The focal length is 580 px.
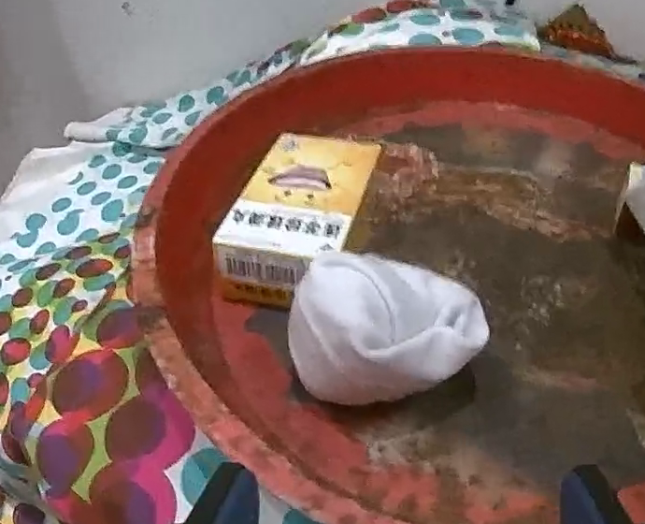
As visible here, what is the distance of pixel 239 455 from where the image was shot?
0.143 m

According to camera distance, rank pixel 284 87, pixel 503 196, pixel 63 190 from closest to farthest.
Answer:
1. pixel 503 196
2. pixel 284 87
3. pixel 63 190

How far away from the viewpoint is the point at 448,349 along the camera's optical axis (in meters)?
0.172

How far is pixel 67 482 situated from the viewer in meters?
0.182

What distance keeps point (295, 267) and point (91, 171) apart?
1.575ft

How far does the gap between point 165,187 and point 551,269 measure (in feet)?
0.564

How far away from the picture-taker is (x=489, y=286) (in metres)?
0.238

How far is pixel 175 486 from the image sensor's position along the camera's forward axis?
177mm

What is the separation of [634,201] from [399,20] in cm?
26.6

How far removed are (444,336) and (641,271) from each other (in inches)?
5.16

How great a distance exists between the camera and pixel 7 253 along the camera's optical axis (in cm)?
48.8

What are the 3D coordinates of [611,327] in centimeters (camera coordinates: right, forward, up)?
(11.9, 21.6, -2.6)

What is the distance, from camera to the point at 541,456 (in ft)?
0.575

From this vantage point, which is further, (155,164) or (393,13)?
(155,164)

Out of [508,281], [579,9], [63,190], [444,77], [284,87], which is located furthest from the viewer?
[63,190]

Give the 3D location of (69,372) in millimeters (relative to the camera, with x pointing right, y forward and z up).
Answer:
(-104, 216, -42)

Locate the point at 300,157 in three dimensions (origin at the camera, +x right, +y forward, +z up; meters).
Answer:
(-0.011, 0.262, 0.048)

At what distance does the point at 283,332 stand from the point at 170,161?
9.5cm

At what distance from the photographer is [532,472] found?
17.1 centimetres

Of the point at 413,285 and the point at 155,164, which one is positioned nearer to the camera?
the point at 413,285

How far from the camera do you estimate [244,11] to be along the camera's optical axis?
0.583 meters

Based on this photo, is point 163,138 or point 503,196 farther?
point 163,138

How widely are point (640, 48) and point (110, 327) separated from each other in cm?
48.0
